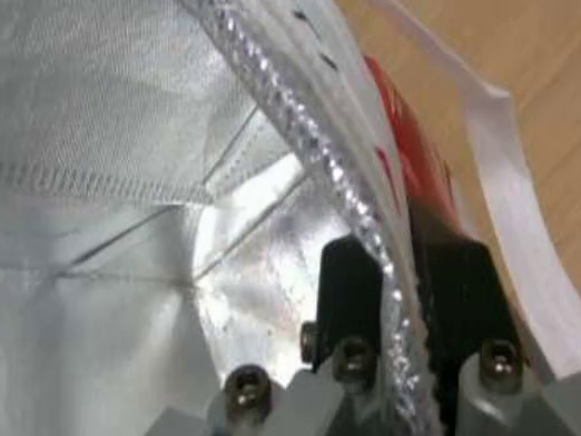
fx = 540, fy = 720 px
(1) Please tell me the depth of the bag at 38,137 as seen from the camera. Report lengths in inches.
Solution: 8.7 inches.
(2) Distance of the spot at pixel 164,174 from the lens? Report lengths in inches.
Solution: 9.9 inches.
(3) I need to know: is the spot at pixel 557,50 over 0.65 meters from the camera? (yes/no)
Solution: No.
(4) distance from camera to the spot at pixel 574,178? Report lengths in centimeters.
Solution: 34.3 centimeters.
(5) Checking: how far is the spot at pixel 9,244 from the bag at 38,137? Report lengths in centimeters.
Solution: 3.6 centimeters.
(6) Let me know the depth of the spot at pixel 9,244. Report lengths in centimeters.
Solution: 23.1 centimeters.
